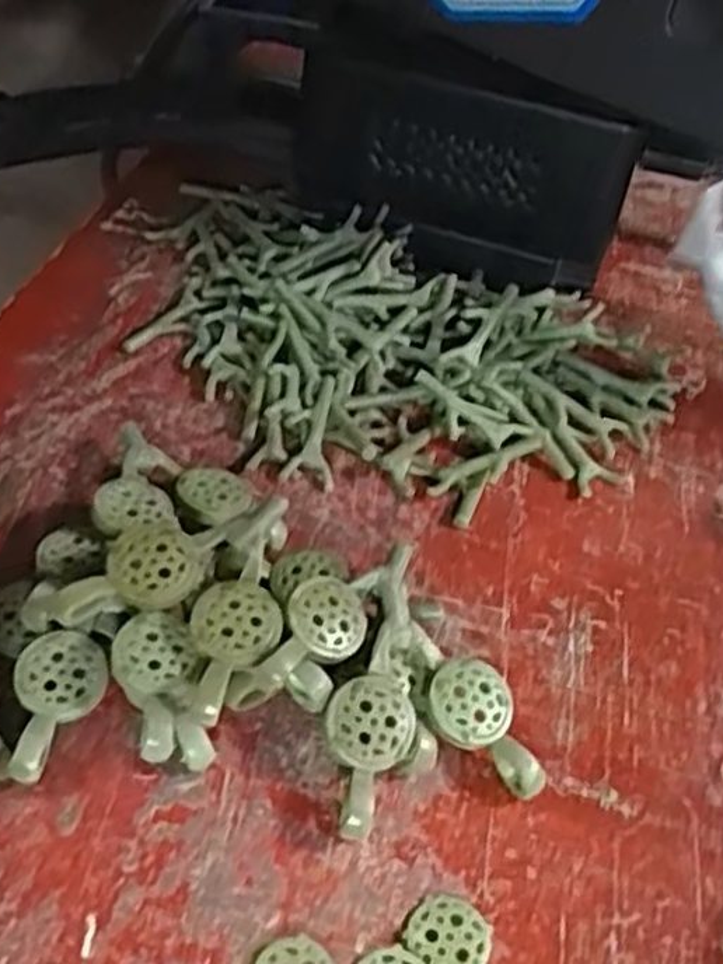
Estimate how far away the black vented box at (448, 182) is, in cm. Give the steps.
Edge pixels: (295, 134), (619, 216)
Real span ≈ 7.8 cm
Span in the image = sqrt((619 - 295)^2 + (216 - 134)^2) = 334 px
Focal length ≈ 970 px
Distance = focal length * real span / span in the image = 970 * 7.8 / 334 = 22.7 cm
